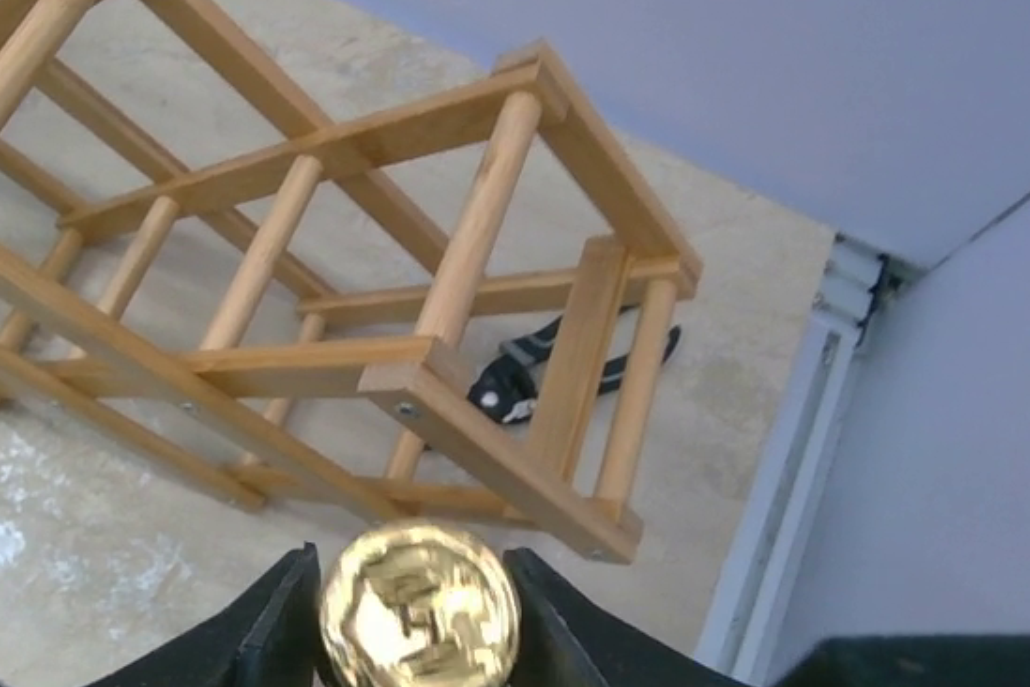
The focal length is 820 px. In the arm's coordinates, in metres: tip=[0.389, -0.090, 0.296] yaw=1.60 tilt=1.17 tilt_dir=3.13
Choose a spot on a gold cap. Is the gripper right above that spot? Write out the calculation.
Gold cap: at (417, 625)
Where the gripper would land: (410, 561)
Gap right in the picture ≈ -0.001 m
Gap up in the picture ≈ -0.014 m
Picture right, in the arm's axes = (cos(yaw), sin(yaw)) = (cos(1.60), sin(1.60)) = (-0.029, 1.000)
Picture up, in the arm's axes = (-sin(yaw), cos(yaw)) = (-1.000, -0.029)
Move = gap right × picture right + gap up × picture up = -0.001 × (-0.029, 1.000) + (-0.014) × (-1.000, -0.029) = (0.014, -0.001) m
New position = tip + move = (0.389, -0.090) + (0.014, -0.001) = (0.403, -0.091) m
Distance to move = √(0.014² + (-0.001)²) = 0.014 m
Lined up (within 0.02 m)? 0.014 < 0.02, so yes
